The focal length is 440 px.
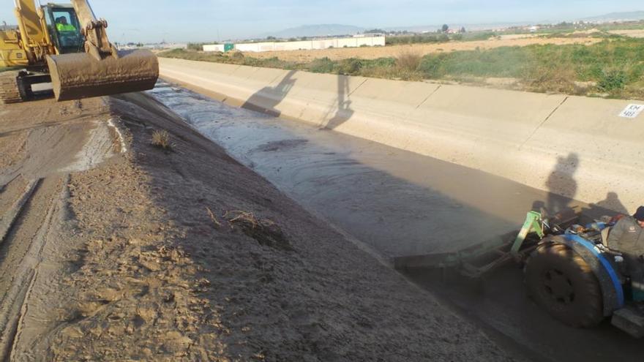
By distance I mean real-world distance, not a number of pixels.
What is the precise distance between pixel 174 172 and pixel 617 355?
7521mm

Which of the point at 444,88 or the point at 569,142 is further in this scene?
the point at 444,88

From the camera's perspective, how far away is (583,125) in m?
12.2

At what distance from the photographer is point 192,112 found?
26219 millimetres

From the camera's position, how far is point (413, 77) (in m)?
22.4

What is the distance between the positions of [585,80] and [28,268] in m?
21.5

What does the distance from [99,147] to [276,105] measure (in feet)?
55.5

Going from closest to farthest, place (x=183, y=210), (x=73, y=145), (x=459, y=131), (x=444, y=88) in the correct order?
(x=183, y=210), (x=73, y=145), (x=459, y=131), (x=444, y=88)

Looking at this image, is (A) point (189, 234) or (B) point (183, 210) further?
(B) point (183, 210)

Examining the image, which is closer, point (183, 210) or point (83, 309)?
point (83, 309)

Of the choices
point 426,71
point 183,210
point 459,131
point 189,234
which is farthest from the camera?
point 426,71

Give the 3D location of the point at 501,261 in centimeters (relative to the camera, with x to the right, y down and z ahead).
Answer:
(267, 120, 652)

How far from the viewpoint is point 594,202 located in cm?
1034

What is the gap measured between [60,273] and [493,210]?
8922mm

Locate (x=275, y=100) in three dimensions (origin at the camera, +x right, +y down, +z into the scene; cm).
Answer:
(-286, -496, 2706)

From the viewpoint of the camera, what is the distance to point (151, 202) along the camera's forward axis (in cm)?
604

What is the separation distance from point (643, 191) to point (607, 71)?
1060 centimetres

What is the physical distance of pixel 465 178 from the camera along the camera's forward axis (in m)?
12.6

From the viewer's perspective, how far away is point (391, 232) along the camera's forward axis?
30.3ft

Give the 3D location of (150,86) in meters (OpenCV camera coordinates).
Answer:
(-4.72, -2.59, 12.07)

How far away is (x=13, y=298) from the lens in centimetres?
418

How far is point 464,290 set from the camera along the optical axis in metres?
6.61

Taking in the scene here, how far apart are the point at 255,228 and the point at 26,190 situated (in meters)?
4.35
